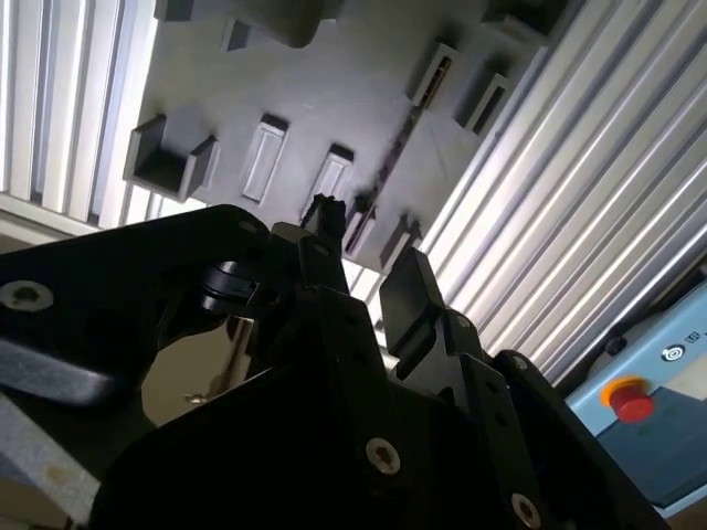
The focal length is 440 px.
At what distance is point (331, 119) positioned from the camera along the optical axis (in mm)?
277

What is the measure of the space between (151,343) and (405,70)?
0.241 metres

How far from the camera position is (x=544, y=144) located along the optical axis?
0.292 meters

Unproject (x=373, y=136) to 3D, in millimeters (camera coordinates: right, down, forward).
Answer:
(14, -83, 282)

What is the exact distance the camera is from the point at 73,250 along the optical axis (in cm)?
7.6

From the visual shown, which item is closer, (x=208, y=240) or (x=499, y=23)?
(x=208, y=240)

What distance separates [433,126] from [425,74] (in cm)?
3.9

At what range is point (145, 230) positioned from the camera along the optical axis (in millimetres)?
89

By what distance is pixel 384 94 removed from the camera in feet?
0.883

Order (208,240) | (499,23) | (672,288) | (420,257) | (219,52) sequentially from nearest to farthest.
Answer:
1. (208,240)
2. (420,257)
3. (499,23)
4. (219,52)
5. (672,288)

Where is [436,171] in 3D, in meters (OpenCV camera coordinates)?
(0.057, -0.062, 0.294)

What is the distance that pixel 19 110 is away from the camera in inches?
11.07

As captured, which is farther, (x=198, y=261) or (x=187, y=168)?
(x=187, y=168)

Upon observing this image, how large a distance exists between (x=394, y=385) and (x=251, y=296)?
3.9 centimetres

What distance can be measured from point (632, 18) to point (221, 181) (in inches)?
10.71

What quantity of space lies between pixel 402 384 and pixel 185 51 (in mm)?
252

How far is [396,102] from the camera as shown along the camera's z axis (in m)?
0.271

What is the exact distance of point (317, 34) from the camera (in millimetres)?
253

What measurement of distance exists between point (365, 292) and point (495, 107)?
0.168m

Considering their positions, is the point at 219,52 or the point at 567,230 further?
the point at 567,230

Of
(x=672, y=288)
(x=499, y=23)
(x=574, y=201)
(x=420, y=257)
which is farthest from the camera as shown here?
(x=672, y=288)

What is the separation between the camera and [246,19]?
0.430 ft

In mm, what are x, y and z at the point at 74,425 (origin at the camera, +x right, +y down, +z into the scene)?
(-39, 23, 61)
